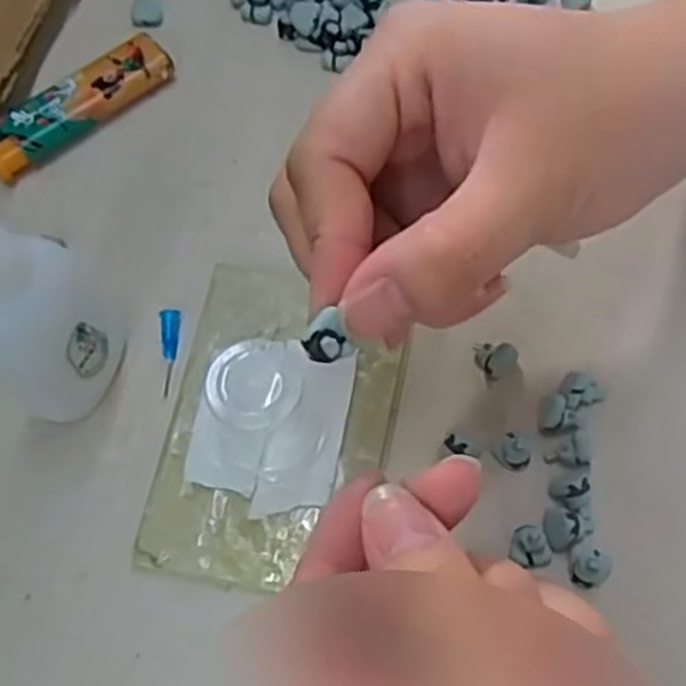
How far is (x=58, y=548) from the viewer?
0.249 meters

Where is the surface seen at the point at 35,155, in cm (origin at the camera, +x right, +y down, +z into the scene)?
(-11.4, -6.9, 30.4)

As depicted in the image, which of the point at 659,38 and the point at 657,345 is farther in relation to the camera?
the point at 657,345

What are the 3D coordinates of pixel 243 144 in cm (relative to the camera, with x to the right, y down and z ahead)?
(-3.8, -7.5, 31.2)

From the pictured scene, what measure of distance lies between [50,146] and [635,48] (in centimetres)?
21.0

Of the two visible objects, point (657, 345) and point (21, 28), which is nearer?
point (657, 345)

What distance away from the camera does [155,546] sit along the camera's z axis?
0.240 metres

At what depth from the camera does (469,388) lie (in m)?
0.263

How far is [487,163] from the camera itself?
17.9 cm

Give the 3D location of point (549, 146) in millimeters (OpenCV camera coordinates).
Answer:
(46, -43, 182)

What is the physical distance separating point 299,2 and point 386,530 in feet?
0.761

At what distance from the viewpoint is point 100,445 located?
0.264m

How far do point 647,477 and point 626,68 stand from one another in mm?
123

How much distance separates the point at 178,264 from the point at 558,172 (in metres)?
0.152

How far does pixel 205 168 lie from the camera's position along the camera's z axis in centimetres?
30.7

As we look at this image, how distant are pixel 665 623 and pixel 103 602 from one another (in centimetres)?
16.7

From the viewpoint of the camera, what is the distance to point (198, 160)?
309mm

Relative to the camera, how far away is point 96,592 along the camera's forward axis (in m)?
0.241

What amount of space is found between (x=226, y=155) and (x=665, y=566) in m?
0.210

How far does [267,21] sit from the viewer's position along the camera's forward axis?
13.19 inches

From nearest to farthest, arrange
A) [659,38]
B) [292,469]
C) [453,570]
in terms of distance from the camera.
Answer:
[453,570], [659,38], [292,469]

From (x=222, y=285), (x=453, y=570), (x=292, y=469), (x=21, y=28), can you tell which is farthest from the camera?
(x=21, y=28)

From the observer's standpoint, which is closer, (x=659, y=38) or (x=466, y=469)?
(x=466, y=469)
